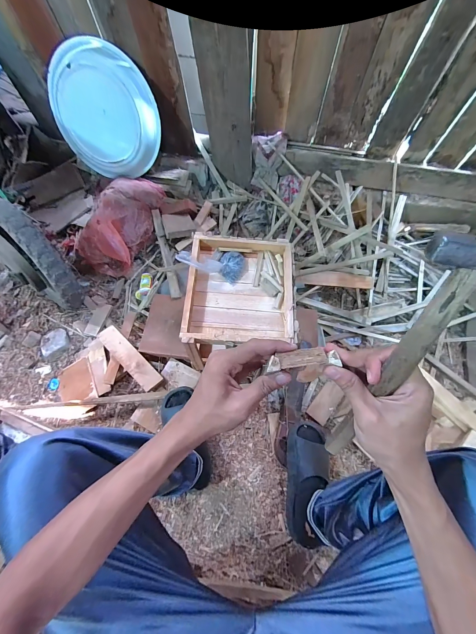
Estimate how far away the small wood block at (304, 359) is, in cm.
25.3
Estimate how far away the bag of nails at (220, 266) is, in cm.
58.9
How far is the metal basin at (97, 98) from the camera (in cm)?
89.2
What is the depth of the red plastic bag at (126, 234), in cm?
97.1
